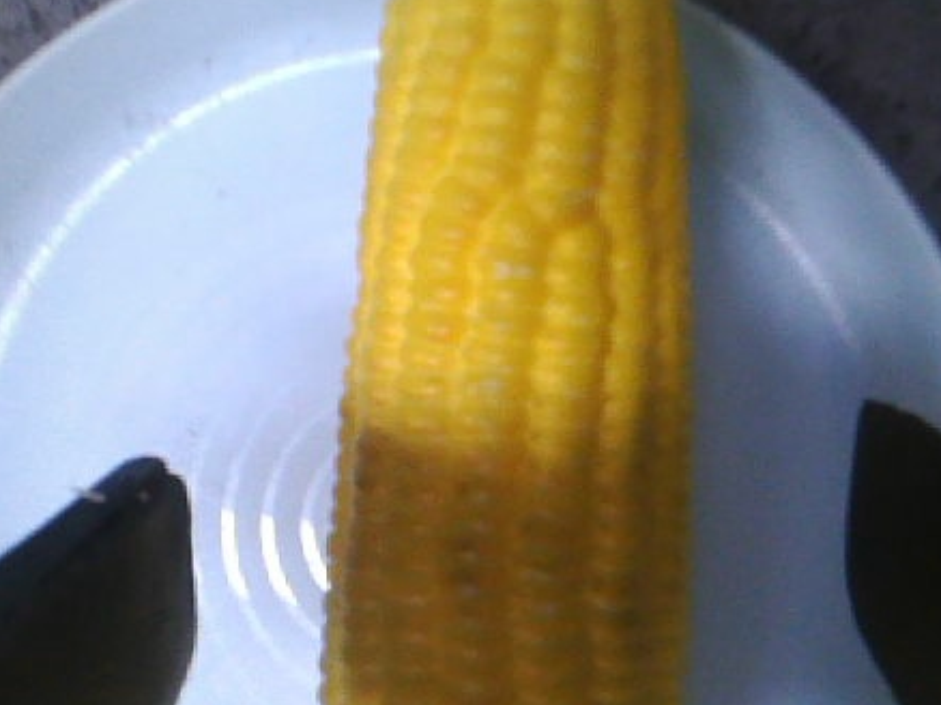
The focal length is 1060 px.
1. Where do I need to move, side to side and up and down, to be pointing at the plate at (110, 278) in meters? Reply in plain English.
Move 0.072 m left and 0.000 m up.
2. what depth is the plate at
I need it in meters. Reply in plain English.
Roughly 0.183 m.
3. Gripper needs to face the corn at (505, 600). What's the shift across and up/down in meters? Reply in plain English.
Jog 0.003 m left and 0.009 m down.
